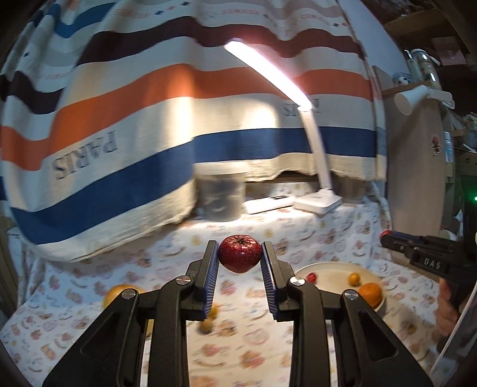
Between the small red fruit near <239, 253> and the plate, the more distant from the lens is the plate.
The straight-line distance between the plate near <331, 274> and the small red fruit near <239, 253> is 34.1 centimeters.
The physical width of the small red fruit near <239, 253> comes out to 2.5 centimeters.
